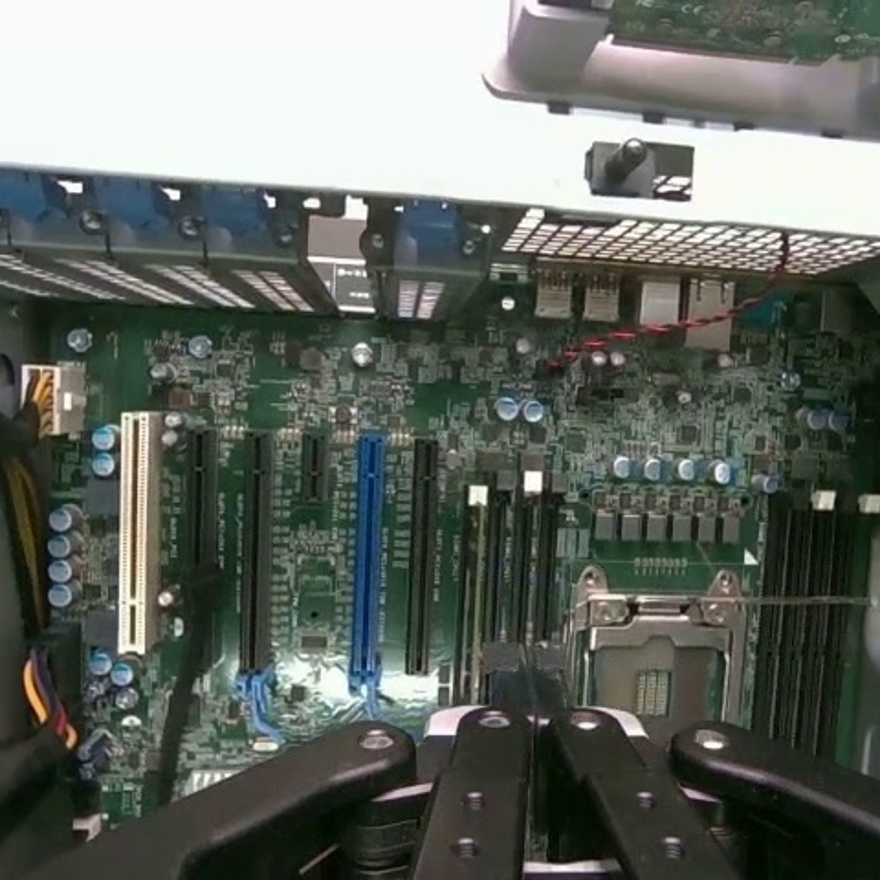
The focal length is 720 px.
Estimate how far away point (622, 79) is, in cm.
29.0
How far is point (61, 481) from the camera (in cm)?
26.4
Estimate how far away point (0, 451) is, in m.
0.209
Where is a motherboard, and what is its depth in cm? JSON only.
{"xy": [393, 499], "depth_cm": 28.0}
